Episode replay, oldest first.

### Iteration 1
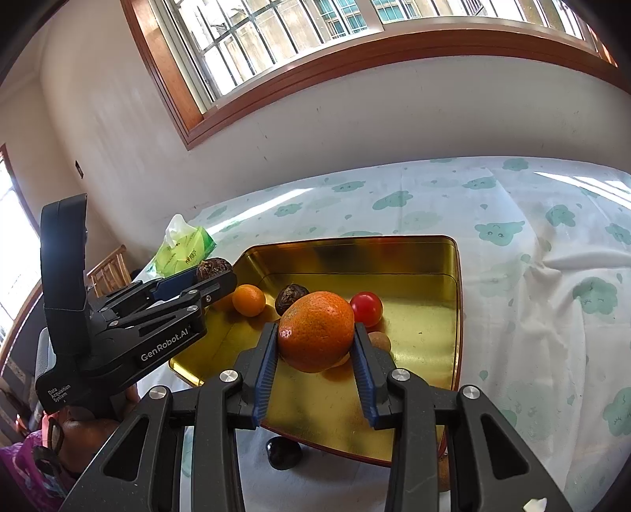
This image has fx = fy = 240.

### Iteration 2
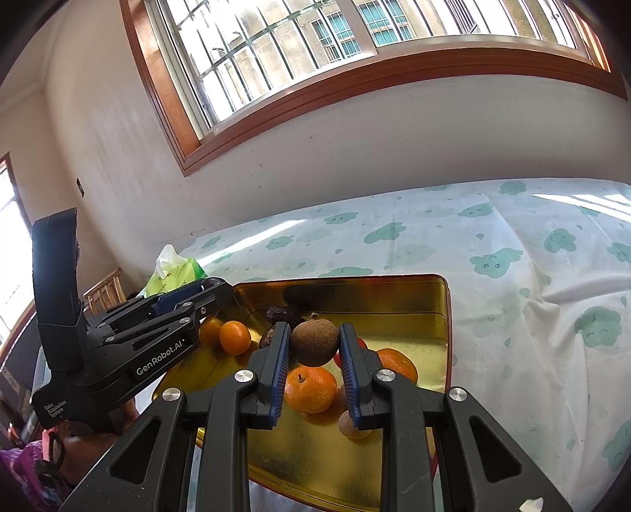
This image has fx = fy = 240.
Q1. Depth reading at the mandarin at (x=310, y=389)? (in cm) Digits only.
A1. 15.8

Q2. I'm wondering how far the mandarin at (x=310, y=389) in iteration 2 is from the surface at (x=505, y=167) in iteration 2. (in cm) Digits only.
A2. 59.4

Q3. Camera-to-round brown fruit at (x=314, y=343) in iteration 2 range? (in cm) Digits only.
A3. 10.6

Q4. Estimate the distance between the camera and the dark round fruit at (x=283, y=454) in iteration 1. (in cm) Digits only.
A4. 12.8

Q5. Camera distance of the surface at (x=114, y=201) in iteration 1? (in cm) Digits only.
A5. 138.3

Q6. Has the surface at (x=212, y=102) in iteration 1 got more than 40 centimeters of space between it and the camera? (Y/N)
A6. Y

